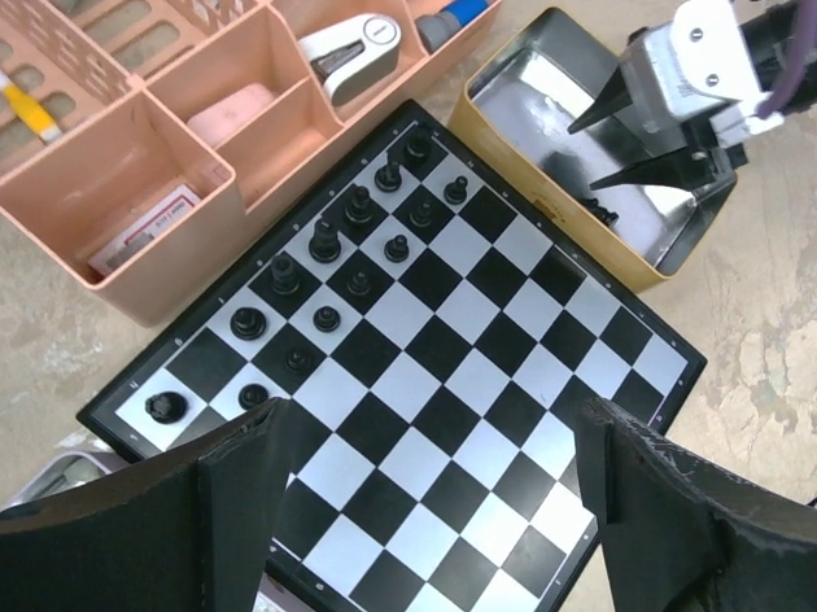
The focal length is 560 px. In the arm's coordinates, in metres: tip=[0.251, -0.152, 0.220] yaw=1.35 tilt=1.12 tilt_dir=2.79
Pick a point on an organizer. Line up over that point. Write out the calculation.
Organizer: at (121, 78)
Where the gripper would land: (372, 443)
Error right in the image: about -0.137 m
Error up in the image: about 0.168 m
Image right, in the arm's axes = (cos(yaw), sin(yaw)) = (cos(1.35), sin(1.35)) = (0.219, 0.976)
Image up, in the arm's axes = (-sin(yaw), cos(yaw)) = (-0.976, 0.219)
Move = error right * image right + error up * image up = -0.137 * (0.219, 0.976) + 0.168 * (-0.976, 0.219) = (-0.194, -0.097) m
Goal = tip + move = (0.251, -0.152) + (-0.194, -0.097) = (0.057, -0.249) m
Length of the move = sqrt((-0.194)^2 + (-0.097)^2) = 0.217 m
Lined up before the move (within 0.02 m)? 0.217 >= 0.02, so no
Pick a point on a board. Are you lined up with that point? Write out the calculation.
Board: at (437, 528)
Where the gripper would land: (372, 443)
Error right in the image: about 0.040 m
Error up in the image: about -0.047 m
Image right, in the arm's axes = (cos(yaw), sin(yaw)) = (cos(1.35), sin(1.35)) = (0.219, 0.976)
Image up, in the arm's axes = (-sin(yaw), cos(yaw)) = (-0.976, 0.219)
Move = error right * image right + error up * image up = 0.040 * (0.219, 0.976) + (-0.047) * (-0.976, 0.219) = (0.055, 0.029) m
Goal = tip + move = (0.251, -0.152) + (0.055, 0.029) = (0.306, -0.123) m
Length of the move = sqrt(0.055^2 + 0.029^2) = 0.062 m
Lined up (within 0.02 m)? 0.062 >= 0.02, so no
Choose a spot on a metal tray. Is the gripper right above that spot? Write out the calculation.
Metal tray: at (537, 84)
Where the gripper would land: (372, 443)
Error right in the image: about 0.112 m
Error up in the image: about 0.272 m
Image right, in the arm's axes = (cos(yaw), sin(yaw)) = (cos(1.35), sin(1.35)) = (0.219, 0.976)
Image up, in the arm's axes = (-sin(yaw), cos(yaw)) = (-0.976, 0.219)
Move = error right * image right + error up * image up = 0.112 * (0.219, 0.976) + 0.272 * (-0.976, 0.219) = (-0.241, 0.169) m
Goal = tip + move = (0.251, -0.152) + (-0.241, 0.169) = (0.010, 0.017) m
Length of the move = sqrt((-0.241)^2 + 0.169^2) = 0.294 m
Lined up (within 0.02 m)? 0.294 >= 0.02, so no
